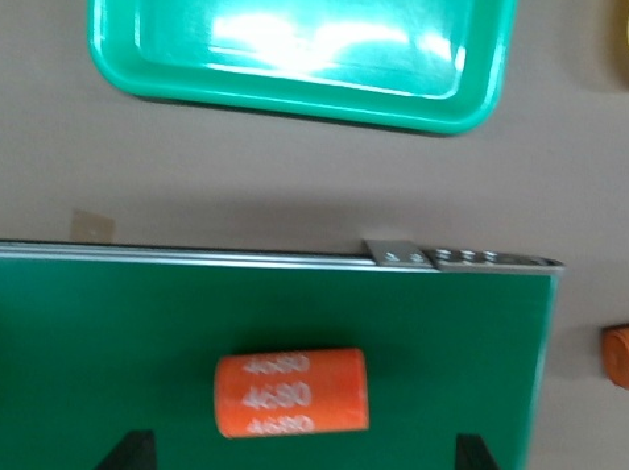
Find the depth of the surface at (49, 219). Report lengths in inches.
14.3 in
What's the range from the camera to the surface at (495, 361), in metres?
0.309 m
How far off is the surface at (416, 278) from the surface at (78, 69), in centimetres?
25.4 cm
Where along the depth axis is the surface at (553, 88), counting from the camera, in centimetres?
34.0 cm
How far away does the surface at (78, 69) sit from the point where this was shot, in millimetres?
342 mm
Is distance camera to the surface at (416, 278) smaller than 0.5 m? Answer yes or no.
Yes
